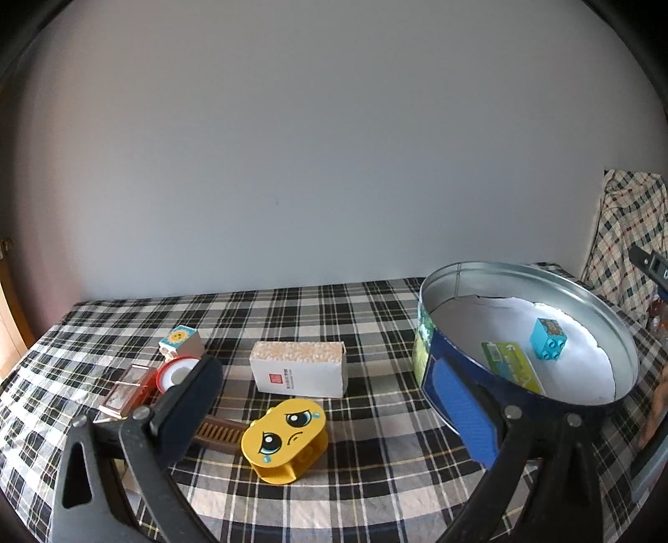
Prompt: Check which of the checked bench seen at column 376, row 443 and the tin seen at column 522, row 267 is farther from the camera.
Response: the tin

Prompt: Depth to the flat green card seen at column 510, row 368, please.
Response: ~16.5 centimetres

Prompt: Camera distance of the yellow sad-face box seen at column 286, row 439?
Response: ~13.7 centimetres

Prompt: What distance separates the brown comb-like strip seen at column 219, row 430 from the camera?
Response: ~15.7 centimetres

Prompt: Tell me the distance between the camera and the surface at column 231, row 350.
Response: ~26.7 centimetres

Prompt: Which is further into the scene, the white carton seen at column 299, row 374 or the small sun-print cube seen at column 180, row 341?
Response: the small sun-print cube

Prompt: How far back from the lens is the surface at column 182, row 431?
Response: ~6.7 centimetres

